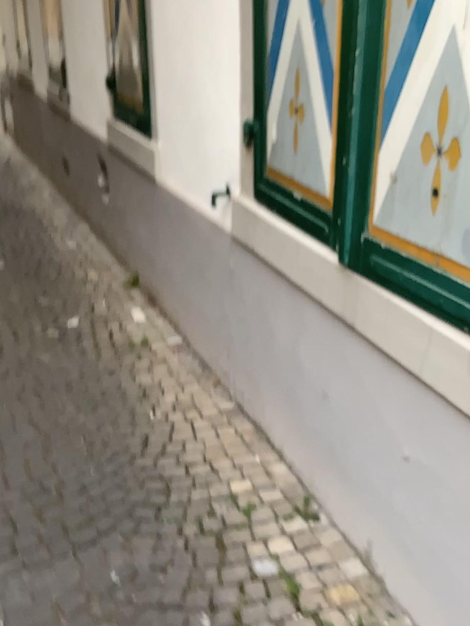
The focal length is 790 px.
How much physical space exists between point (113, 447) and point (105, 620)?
36.9 inches

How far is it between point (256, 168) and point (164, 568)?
4.41 ft

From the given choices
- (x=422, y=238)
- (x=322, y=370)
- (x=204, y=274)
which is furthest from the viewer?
(x=204, y=274)

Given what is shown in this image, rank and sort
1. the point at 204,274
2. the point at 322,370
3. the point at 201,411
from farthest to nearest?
the point at 204,274 > the point at 201,411 > the point at 322,370

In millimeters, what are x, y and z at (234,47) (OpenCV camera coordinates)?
(-3, -921, 2823)

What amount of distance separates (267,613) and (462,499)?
668 millimetres

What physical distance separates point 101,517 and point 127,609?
459 mm

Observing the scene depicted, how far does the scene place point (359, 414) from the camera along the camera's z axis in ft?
7.15

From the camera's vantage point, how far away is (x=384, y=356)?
6.57 feet

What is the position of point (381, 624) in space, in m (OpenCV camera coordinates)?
(0.38, 0.81, 2.01)

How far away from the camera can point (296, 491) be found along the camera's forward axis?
260 cm

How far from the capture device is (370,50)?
1.90 m

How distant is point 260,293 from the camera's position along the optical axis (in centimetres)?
286

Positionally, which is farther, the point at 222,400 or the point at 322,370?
the point at 222,400

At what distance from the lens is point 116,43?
4506mm

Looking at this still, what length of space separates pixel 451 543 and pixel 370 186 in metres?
0.87

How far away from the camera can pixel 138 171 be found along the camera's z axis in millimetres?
4442

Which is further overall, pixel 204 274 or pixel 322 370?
pixel 204 274

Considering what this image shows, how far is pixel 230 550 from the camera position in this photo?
2344 millimetres

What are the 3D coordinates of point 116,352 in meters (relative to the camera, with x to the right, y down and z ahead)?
(-0.58, 0.19, 3.88)

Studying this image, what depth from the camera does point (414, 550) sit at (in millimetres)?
1961

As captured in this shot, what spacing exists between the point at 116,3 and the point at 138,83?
53 cm
